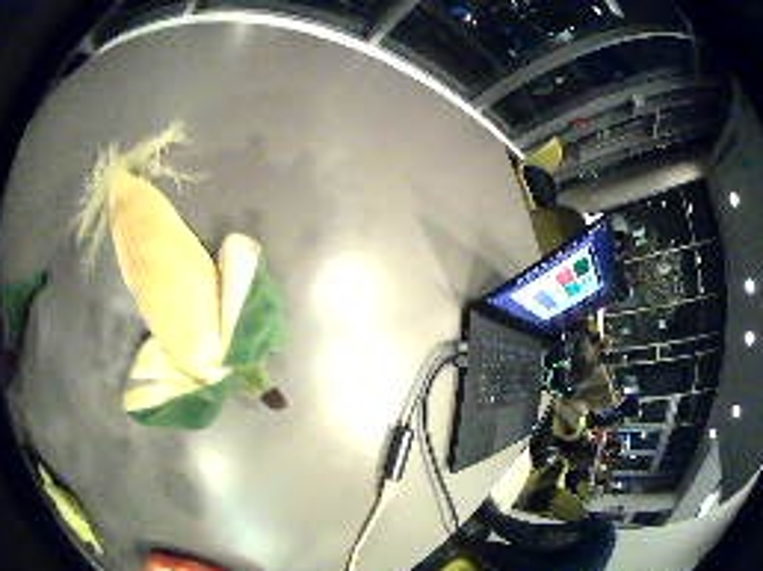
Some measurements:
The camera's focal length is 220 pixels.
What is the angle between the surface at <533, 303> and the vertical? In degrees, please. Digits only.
22
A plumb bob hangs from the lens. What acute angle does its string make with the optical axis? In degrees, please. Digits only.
37
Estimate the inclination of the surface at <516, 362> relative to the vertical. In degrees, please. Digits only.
90
